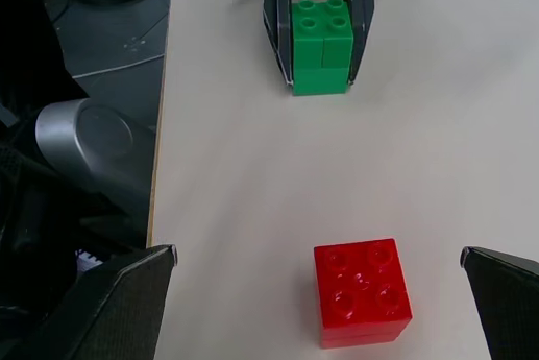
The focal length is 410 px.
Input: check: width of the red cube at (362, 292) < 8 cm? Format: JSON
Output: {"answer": true}
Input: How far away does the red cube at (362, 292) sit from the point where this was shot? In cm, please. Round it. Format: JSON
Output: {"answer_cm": 14}
